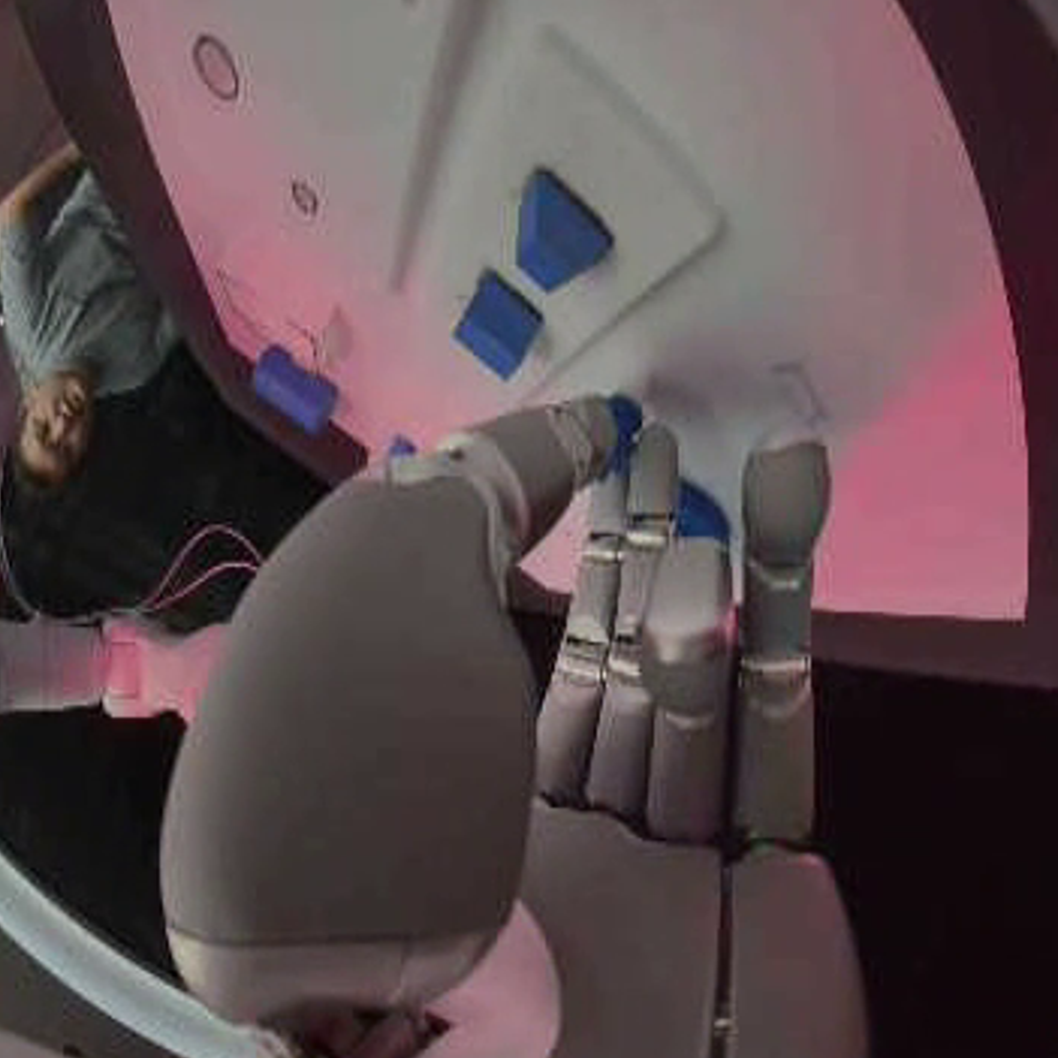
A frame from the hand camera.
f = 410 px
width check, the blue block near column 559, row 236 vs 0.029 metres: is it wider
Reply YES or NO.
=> NO
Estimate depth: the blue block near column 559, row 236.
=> Around 0.077 metres.
